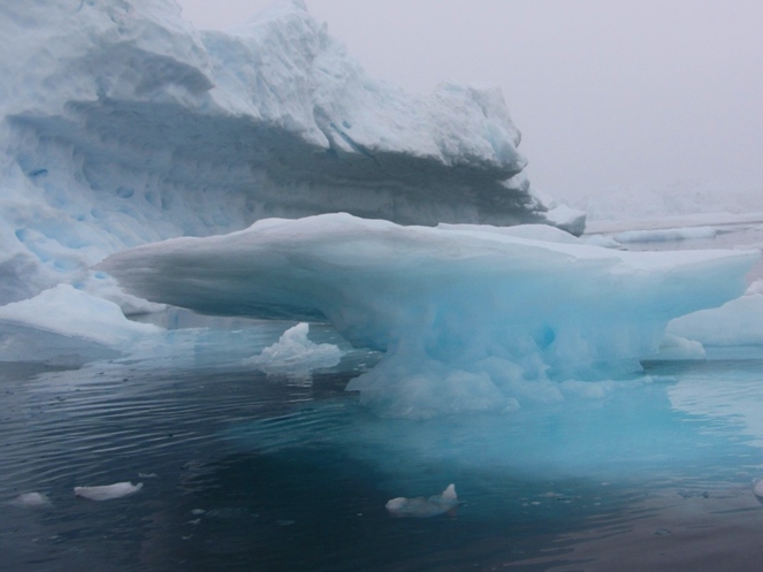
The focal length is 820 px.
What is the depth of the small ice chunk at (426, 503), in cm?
247.1
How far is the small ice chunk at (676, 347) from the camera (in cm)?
543.4
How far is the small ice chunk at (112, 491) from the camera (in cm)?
276.8
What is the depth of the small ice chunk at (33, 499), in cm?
270.9
